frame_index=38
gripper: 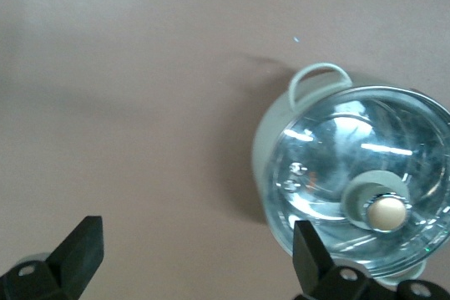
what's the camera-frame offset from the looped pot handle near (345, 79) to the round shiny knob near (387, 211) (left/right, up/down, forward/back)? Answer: Right by 24 mm, then down by 133 mm, then back by 47 mm.
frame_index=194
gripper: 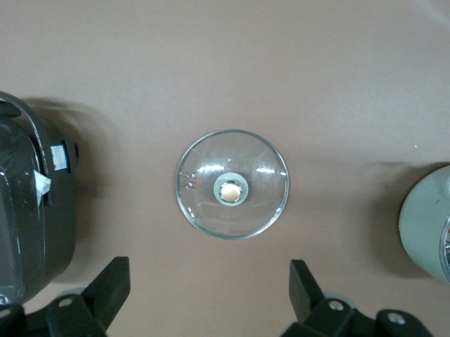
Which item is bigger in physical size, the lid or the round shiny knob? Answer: The lid.
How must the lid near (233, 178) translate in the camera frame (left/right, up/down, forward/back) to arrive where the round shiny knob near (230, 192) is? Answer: Left by 7 mm, then down by 26 mm, then back by 22 mm.
